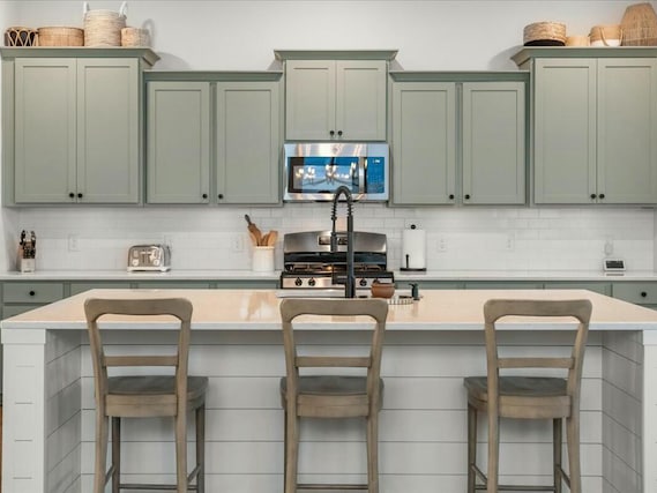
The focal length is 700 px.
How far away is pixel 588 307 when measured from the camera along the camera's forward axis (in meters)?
2.47

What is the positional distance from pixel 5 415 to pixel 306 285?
2312mm

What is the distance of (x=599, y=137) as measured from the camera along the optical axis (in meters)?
5.18

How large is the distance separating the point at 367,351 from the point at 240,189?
254cm

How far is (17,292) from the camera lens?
4951 millimetres

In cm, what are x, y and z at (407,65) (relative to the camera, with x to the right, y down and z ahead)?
(62, -144, 558)

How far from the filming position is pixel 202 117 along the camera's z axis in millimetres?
5217

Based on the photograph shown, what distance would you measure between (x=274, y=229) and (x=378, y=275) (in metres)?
1.54

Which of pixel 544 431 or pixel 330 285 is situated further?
pixel 330 285

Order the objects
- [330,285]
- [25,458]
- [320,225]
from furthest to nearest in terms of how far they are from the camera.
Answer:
[320,225] > [330,285] > [25,458]

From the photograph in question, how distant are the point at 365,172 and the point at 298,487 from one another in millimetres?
2799

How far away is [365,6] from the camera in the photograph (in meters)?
5.59

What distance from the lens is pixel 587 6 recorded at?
18.3 feet

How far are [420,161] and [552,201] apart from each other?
102 centimetres

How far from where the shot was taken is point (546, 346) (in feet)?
9.79

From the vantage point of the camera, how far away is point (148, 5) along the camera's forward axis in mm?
5586

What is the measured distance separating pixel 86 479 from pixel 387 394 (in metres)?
1.35

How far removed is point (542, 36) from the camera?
519 cm

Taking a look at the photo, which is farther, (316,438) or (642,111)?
(642,111)

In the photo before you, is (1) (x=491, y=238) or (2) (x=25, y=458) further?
(1) (x=491, y=238)

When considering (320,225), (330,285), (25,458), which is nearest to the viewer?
(25,458)

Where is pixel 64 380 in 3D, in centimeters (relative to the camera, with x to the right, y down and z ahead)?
(-107, 54, 284)

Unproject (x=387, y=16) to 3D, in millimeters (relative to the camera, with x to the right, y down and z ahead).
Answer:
(469, -1831, 5589)
